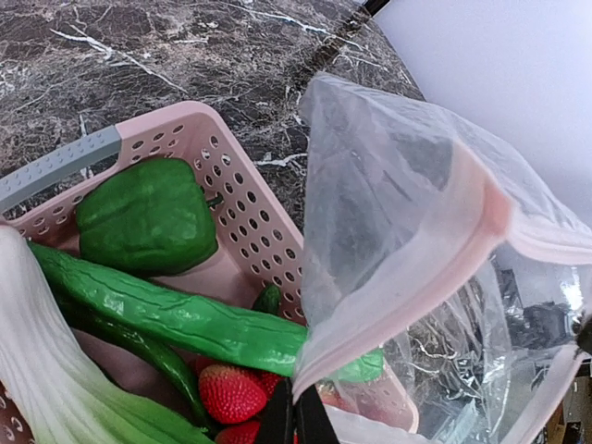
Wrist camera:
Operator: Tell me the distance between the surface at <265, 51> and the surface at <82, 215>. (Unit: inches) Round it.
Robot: 12 in.
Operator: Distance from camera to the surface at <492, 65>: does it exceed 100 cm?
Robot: No.
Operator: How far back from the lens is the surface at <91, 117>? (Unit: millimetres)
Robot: 224 mm.
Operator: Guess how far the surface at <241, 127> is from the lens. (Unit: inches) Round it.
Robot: 12 in.
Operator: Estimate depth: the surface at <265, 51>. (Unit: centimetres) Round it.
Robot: 37 cm.
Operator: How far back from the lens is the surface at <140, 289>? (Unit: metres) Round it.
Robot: 0.16 m.
